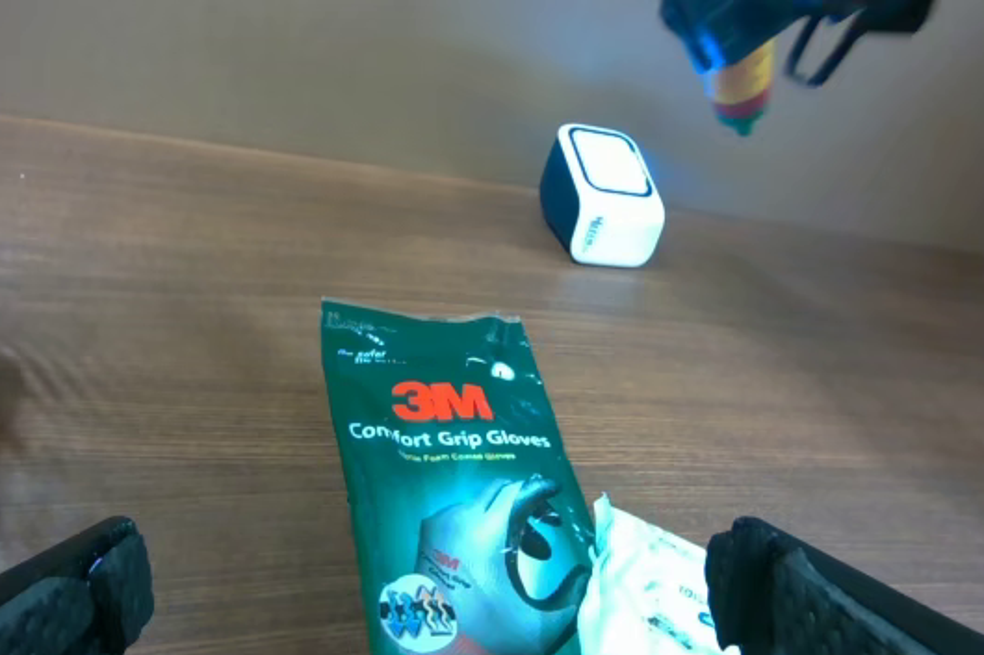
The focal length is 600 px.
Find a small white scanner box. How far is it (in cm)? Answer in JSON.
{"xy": [598, 195], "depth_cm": 52.5}
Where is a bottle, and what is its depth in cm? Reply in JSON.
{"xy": [739, 82], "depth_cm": 40.8}
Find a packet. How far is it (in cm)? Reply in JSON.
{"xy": [466, 501], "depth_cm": 28.7}
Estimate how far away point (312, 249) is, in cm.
46.9
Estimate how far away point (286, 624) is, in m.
0.244
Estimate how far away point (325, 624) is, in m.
0.248
